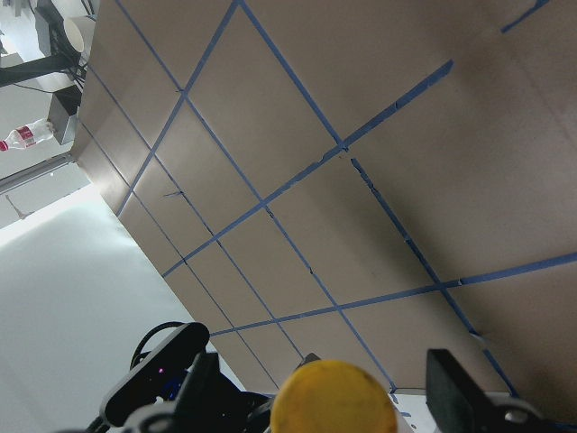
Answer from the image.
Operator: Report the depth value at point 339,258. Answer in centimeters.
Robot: 69.8 cm
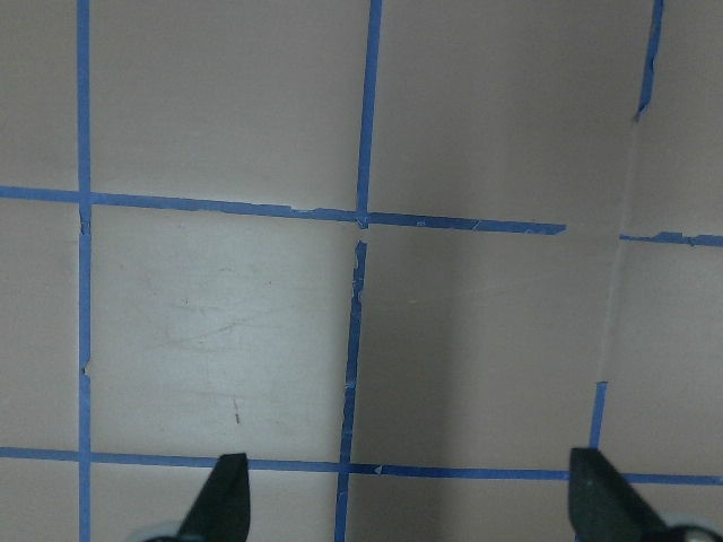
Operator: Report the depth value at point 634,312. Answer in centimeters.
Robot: 49.3 cm
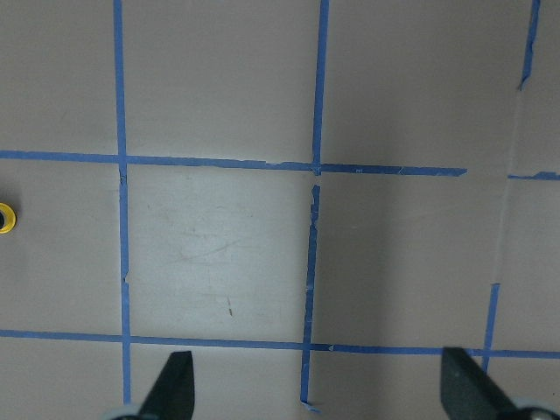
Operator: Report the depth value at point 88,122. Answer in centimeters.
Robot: 49.2 cm
